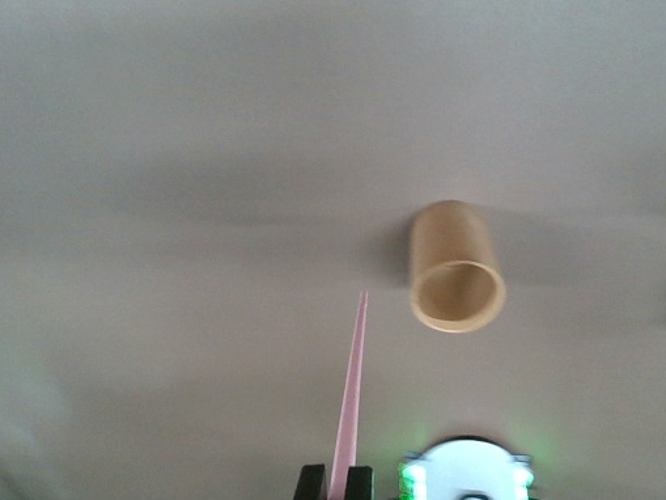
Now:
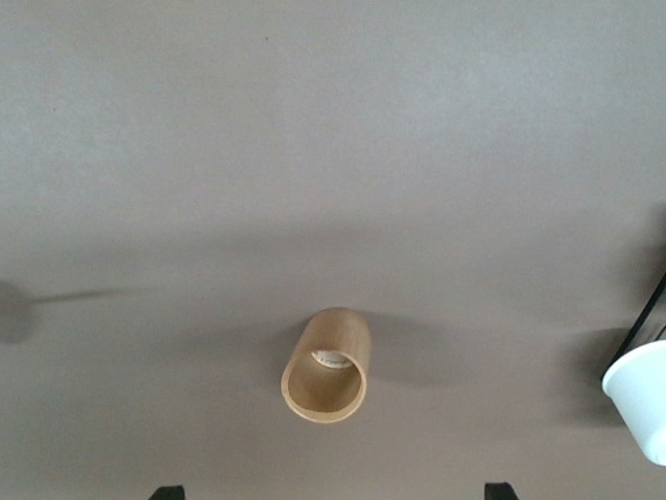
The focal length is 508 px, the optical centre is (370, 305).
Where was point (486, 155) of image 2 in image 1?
[660, 24]
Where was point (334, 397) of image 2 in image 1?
[453, 302]
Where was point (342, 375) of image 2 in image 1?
[455, 275]
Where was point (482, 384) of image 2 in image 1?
[592, 284]
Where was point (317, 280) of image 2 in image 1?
[432, 170]
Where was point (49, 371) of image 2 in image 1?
[133, 256]
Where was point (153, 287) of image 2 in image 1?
[246, 171]
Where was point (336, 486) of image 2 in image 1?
[426, 372]
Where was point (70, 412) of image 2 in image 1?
[157, 297]
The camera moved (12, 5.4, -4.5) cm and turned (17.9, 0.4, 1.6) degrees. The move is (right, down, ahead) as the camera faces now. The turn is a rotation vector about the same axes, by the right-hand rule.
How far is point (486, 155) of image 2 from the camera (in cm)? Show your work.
Match in image 1: (660, 24)
Lens distortion: small
Corrected for the turn = (660, 24) rotated by (-17.9, -0.4, -1.6) degrees = (619, 200)
Shift in x = 619 - 486 = 133 px
Pixels from centre = 619 - 370 = 249 px
Depth = (focal length * move right - pixels from centre * move ahead) / shift = (508 * 12 - 249 * (-4.5)) / 133 = (6096 - (-1120.5)) / 133 = 7216.5 / 133 = 54.3 cm
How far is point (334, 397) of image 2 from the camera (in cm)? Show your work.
Match in image 1: (453, 302)
Lens distortion: small
Corrected for the turn = (453, 302) rotated by (-17.9, -0.4, -1.6) degrees = (455, 463)
Shift in x = 455 - 334 = 121 px
Pixels from centre = 455 - 370 = 85 px
Depth = (focal length * move right - pixels from centre * move ahead) / shift = (508 * 12 - 85 * (-4.5)) / 121 = (6096 - (-382.5)) / 121 = 6478.5 / 121 = 53.5 cm
